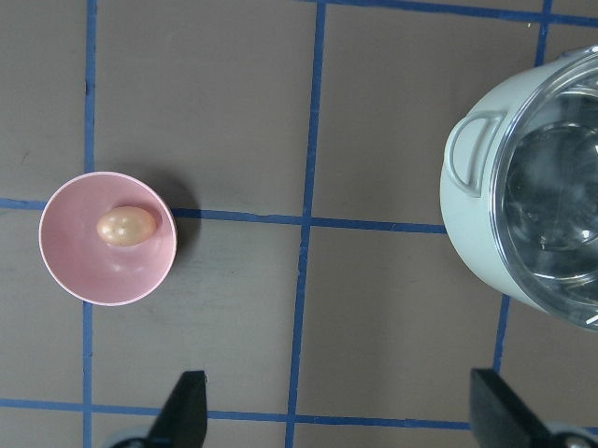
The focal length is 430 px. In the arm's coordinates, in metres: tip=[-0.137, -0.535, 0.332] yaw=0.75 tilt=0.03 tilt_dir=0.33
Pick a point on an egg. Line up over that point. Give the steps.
Egg: pixel (125, 226)
Where the gripper would land: (305, 242)
Offset right in the image ~ -0.185 m
Offset up in the image ~ 0.026 m
Image right, in the arm's axes = (cos(yaw), sin(yaw)) = (cos(0.75), sin(0.75)) = (0.732, 0.682)
Image up, in the arm's axes = (-sin(yaw), cos(yaw)) = (-0.682, 0.732)
Move = offset right * image right + offset up * image up = -0.185 * (0.732, 0.682) + 0.026 * (-0.682, 0.732) = (-0.153, -0.107) m
New position = tip + move = (-0.137, -0.535) + (-0.153, -0.107) = (-0.290, -0.642) m
Distance to move = sqrt((-0.153)**2 + (-0.107)**2) = 0.187 m
Lined up already (within 0.02 m)? 0.187 >= 0.02, so no
